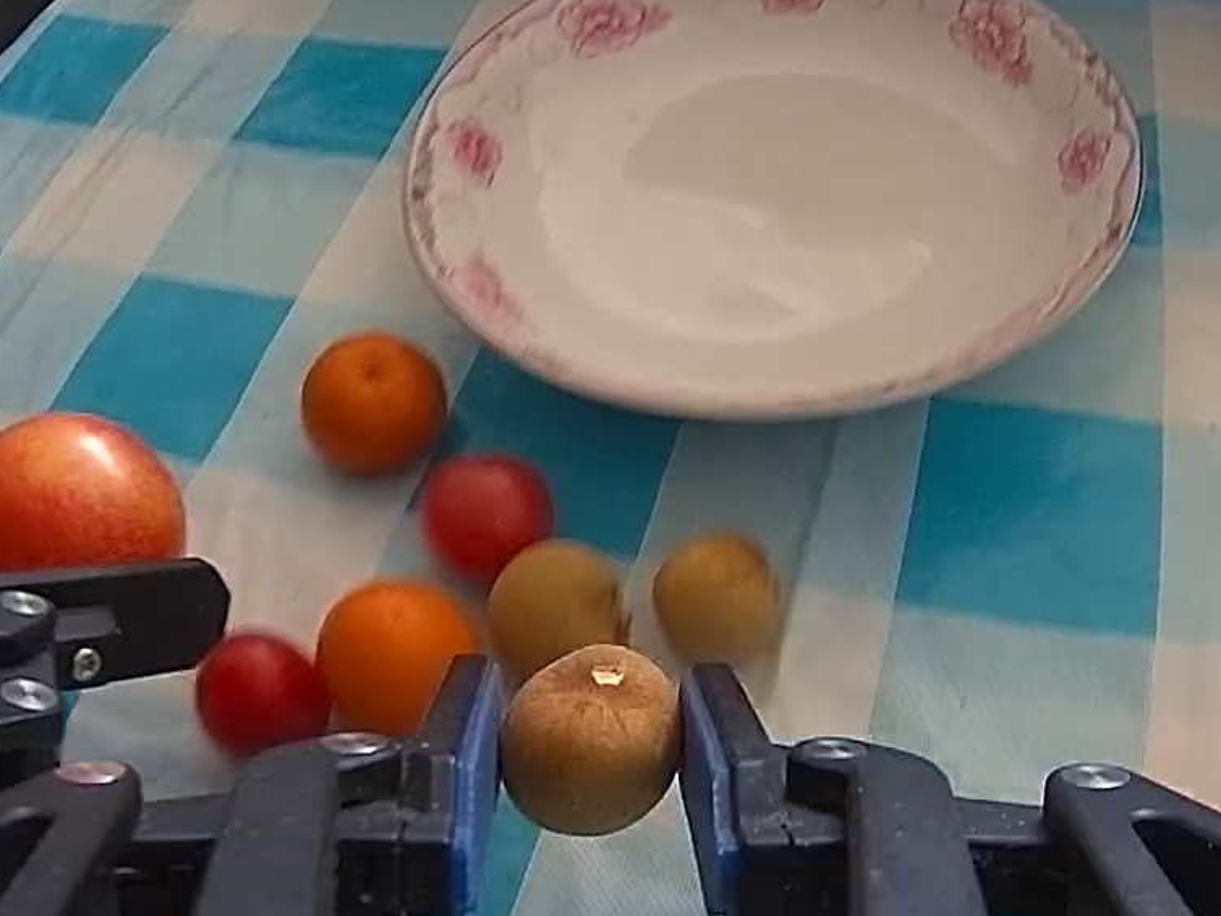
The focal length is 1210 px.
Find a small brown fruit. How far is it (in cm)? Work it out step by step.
Position in the image: (593, 727)
Edges: (589, 646), (589, 834)
Span in pixels = 834 − 646 = 188 px
Real span ≈ 2.1 cm
Depth = focal length × real span / span in pixels = 1210 × 2.1 / 188 = 13.5 cm
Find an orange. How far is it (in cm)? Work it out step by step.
Position in the image: (370, 390)
Edges: (302, 404), (446, 404)
Span in pixels = 446 − 302 = 144 px
Real span ≈ 3.4 cm
Depth = focal length × real span / span in pixels = 1210 × 3.4 / 144 = 28.6 cm
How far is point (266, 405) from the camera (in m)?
0.305
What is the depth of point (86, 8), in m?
0.427
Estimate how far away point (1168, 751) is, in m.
0.210
